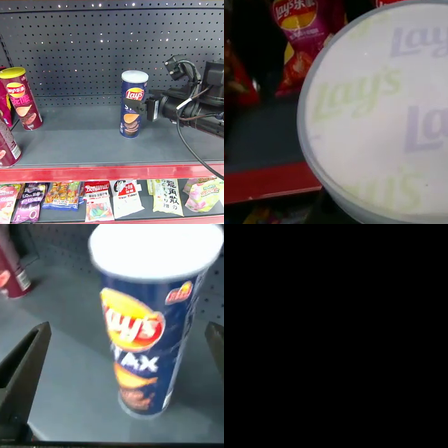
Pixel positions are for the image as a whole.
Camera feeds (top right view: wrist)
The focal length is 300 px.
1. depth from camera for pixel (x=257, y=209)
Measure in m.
0.877m
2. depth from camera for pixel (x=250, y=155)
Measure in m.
0.422m
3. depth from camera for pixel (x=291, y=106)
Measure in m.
0.500m
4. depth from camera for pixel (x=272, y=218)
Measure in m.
0.842m
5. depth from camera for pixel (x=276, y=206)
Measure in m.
0.866m
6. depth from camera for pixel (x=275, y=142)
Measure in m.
0.430m
